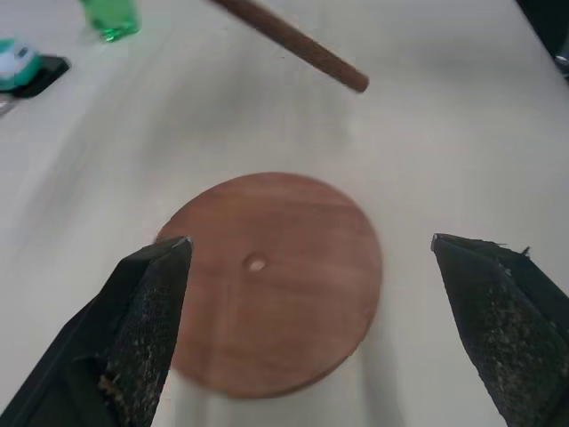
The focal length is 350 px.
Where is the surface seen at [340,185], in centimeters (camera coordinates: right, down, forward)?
(3.9, -2.1, 24.6)

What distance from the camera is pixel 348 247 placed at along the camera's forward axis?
20.7 centimetres

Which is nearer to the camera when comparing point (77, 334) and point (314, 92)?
point (77, 334)

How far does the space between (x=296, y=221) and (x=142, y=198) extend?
0.125m

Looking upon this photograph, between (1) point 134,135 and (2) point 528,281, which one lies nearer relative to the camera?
(2) point 528,281

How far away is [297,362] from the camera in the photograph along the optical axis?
17.3cm

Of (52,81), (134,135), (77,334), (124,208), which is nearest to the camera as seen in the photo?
(77,334)

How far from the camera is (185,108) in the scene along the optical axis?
0.332m

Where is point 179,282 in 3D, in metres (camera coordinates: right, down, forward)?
(-0.027, 0.017, 0.090)

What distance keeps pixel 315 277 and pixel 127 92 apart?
30.0 cm

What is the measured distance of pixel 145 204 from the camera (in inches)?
10.41

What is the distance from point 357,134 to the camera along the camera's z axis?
274mm

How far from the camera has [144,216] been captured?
257 millimetres

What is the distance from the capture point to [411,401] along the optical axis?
0.161 m

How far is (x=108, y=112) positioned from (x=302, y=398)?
324mm

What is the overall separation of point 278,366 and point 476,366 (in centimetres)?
11.1

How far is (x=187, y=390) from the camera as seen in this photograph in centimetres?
18.1

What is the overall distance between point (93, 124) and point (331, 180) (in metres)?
0.248

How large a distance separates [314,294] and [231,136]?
0.162 meters

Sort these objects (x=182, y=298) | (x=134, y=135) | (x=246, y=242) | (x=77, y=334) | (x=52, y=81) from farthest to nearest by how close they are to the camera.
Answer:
(x=52, y=81) → (x=134, y=135) → (x=246, y=242) → (x=182, y=298) → (x=77, y=334)

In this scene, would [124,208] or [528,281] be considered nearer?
[528,281]

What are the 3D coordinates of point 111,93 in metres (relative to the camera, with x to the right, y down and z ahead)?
(-0.184, -0.130, 0.373)

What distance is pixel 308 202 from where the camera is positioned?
0.231 meters
